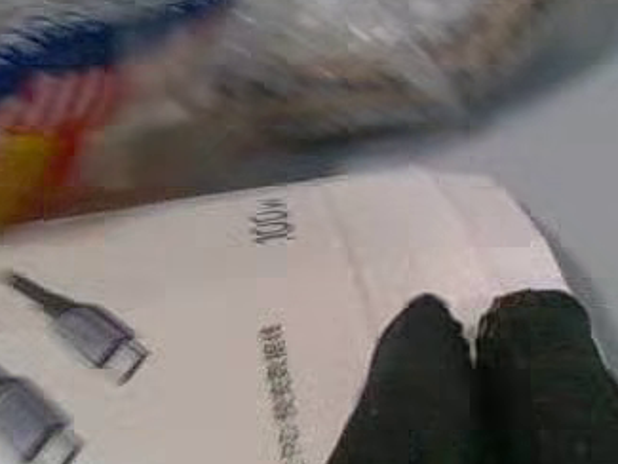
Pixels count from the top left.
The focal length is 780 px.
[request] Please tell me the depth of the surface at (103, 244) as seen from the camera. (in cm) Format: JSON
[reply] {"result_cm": 14.4}
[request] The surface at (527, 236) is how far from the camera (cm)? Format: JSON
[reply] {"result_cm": 12.4}
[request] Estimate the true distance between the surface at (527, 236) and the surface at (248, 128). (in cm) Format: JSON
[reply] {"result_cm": 9.4}
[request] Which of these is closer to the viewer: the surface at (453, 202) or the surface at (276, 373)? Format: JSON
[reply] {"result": "surface at (276, 373)"}
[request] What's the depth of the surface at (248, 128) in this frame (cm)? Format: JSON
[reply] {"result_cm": 19.9}
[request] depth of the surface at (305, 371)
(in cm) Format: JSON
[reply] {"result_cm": 10.8}
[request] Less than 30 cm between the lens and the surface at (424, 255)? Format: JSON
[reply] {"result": true}
